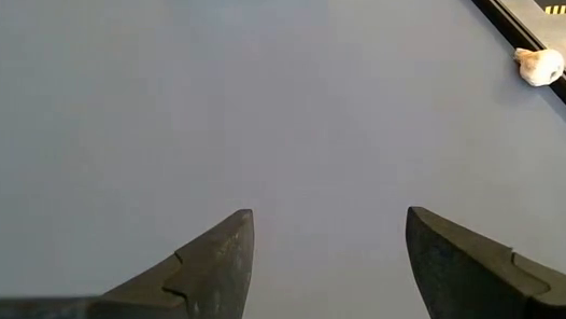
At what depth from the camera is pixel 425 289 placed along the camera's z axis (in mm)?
92

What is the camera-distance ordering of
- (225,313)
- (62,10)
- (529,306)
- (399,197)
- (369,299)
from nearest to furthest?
(529,306)
(225,313)
(369,299)
(399,197)
(62,10)

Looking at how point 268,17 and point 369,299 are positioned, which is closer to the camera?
point 369,299

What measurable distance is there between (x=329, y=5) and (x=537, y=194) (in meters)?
0.336

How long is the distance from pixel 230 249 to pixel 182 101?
0.967 feet

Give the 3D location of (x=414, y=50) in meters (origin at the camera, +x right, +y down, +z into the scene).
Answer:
(0.169, -0.140, 0.446)

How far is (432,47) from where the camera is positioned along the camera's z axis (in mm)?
454

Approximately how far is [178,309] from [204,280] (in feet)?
0.035

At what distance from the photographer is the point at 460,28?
1.597 ft

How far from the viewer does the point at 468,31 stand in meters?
0.486

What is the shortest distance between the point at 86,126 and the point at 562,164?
49.0 cm

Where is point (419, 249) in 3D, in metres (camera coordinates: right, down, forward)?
(0.038, 0.025, 0.095)

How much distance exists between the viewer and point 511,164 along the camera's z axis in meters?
0.365

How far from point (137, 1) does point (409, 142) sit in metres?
0.353

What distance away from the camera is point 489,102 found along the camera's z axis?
16.25 inches

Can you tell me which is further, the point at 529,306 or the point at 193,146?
the point at 193,146

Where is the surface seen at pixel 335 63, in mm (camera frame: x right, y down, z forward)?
(61, -113, 412)

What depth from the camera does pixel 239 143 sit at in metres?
0.333

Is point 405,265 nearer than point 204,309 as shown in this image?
No

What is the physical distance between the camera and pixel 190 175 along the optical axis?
309mm

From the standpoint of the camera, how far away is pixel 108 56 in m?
0.370

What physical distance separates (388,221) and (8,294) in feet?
0.961

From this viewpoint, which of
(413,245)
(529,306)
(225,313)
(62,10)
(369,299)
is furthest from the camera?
(62,10)
